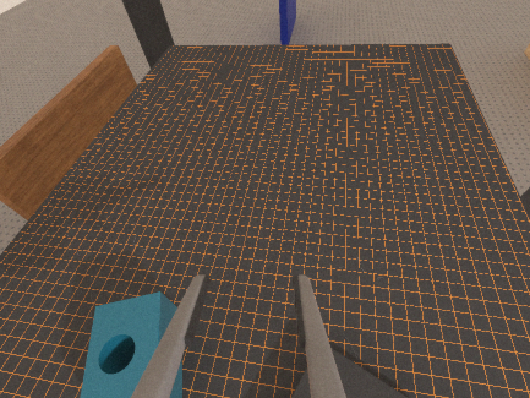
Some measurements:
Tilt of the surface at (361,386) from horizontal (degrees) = 0
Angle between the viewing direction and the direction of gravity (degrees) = 39
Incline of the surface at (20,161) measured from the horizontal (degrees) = 90
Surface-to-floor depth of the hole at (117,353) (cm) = 3.9
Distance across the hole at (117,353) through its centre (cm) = 2.4
